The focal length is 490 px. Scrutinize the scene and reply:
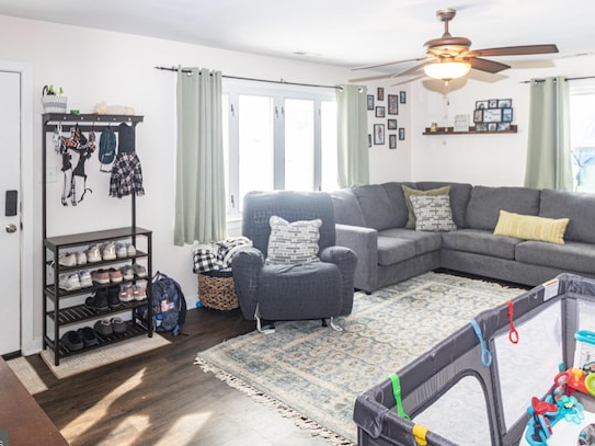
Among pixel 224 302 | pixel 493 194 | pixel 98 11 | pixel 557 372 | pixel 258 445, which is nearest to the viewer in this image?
pixel 557 372

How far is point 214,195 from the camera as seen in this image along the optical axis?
4284mm

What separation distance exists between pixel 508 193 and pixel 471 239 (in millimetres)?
773

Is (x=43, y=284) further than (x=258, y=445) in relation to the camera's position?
Yes

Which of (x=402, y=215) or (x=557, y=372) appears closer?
(x=557, y=372)

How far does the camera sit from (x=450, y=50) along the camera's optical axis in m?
2.98

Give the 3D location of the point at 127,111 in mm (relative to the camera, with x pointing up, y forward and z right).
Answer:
(834, 3598, -1268)

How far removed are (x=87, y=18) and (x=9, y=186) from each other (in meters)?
1.26

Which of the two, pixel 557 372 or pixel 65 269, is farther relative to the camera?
pixel 65 269

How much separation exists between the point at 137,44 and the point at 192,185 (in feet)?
3.93

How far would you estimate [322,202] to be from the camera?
14.5 feet

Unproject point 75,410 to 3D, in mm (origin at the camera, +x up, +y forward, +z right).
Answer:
(-1039, 2669, -1234)

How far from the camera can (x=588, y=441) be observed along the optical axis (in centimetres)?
145

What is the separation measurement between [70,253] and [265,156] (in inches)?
87.8

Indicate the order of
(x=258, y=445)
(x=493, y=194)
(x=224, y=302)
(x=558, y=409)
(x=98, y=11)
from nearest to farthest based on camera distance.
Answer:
(x=558, y=409)
(x=258, y=445)
(x=98, y=11)
(x=224, y=302)
(x=493, y=194)

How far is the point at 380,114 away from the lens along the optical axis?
6.16 m

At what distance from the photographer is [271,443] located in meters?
2.40

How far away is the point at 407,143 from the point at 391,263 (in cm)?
241

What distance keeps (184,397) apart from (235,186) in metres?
2.32

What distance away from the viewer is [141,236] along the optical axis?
3773 mm

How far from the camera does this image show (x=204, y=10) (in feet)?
10.2

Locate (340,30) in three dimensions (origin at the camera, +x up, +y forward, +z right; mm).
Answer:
(1475, 3735, 326)

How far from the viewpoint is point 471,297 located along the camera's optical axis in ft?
15.2
